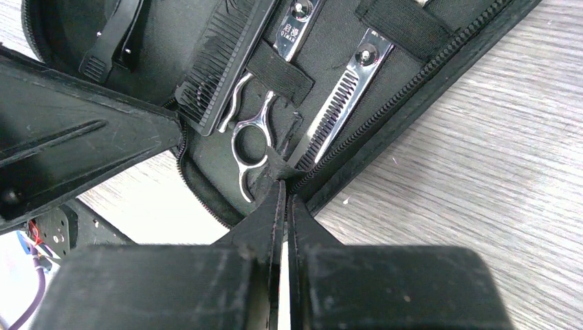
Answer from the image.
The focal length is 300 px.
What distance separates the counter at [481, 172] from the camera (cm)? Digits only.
12.0
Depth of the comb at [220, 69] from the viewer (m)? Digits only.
0.155
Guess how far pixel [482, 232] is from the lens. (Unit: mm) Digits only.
125
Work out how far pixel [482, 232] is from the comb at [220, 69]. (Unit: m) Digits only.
0.145
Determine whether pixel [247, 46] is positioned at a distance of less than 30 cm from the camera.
Yes.
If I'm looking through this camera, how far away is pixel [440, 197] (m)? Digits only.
0.130
